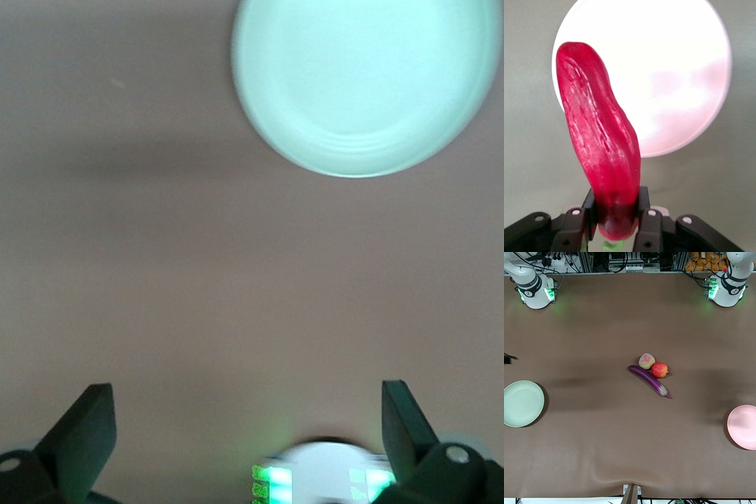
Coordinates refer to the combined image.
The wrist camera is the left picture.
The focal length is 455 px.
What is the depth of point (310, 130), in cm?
44.4
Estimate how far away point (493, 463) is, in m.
0.11
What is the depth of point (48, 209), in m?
0.50
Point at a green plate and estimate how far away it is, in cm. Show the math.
Pixel: (365, 53)
Opposite edges: (231, 59), (498, 59)
Apparent size = 498 - 231 = 267 px
Actual size ≈ 24.4 cm
Distance = focal length * actual size / apparent size = 455 * 24.4 / 267 = 41.6 cm
